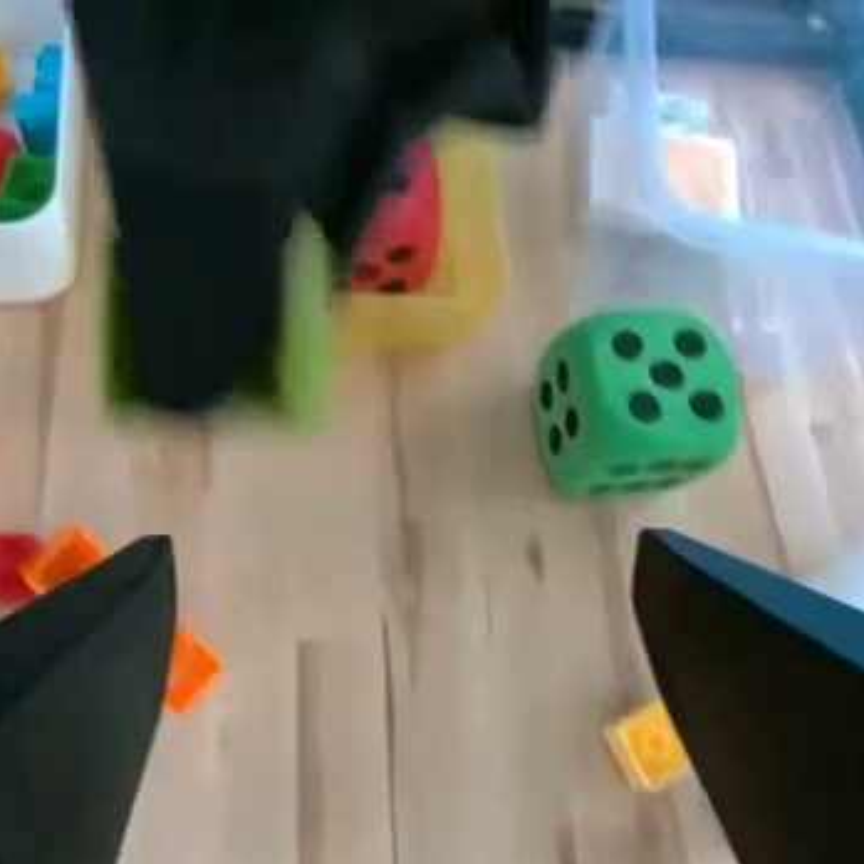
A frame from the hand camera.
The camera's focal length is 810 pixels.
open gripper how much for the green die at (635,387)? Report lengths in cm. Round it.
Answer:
about 10 centimeters
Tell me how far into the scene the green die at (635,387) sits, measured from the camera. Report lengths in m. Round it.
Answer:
about 0.38 meters
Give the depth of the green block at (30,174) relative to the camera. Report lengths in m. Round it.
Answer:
about 0.44 meters
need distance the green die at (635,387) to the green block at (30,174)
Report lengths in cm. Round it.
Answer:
about 34 centimeters
